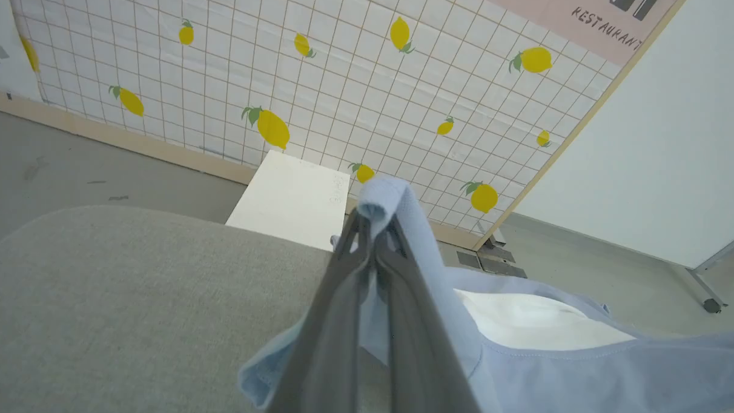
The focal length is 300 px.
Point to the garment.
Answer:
(579, 373)

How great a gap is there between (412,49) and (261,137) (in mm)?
380

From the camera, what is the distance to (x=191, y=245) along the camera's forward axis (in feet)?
0.811

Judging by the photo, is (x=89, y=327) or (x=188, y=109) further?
(x=188, y=109)

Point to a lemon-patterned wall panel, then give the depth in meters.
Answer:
(337,77), 0.595 meters

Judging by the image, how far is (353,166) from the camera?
0.730 meters

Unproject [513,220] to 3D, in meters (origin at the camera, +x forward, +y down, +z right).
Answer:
(1.057, 0.046, 0.508)

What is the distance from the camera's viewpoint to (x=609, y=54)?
0.554 meters

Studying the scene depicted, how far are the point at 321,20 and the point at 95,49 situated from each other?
0.471 metres

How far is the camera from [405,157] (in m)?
0.710

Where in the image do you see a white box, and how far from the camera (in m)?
(291, 197), 0.623 m

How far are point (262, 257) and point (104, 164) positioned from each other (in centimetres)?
68.1

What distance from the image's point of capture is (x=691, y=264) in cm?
119.7

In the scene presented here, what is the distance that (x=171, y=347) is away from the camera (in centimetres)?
18.7

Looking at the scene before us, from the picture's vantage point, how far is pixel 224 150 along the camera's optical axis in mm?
711

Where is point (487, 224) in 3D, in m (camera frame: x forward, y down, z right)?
(0.836, 0.049, 0.330)

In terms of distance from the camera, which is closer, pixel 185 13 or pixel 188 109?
pixel 185 13

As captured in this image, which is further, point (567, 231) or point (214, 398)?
point (567, 231)

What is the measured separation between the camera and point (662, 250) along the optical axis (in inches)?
45.21

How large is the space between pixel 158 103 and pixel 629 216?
146.0 centimetres
